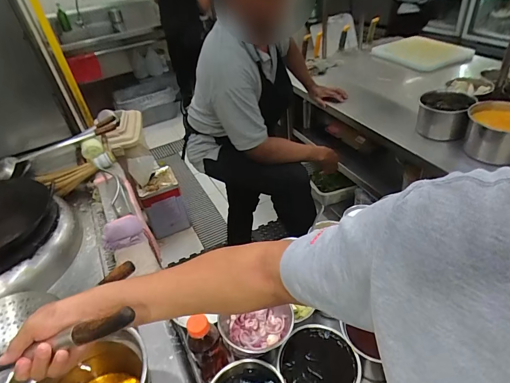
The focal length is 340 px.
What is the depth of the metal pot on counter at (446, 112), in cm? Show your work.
Opposite edges: (419, 101), (476, 101)
Actual size ≈ 19.2 cm
Size in pixels = 476 - 419 = 57 px
Depth = focal length × actual size / size in pixels = 340 × 19.2 / 57 = 114.5 cm
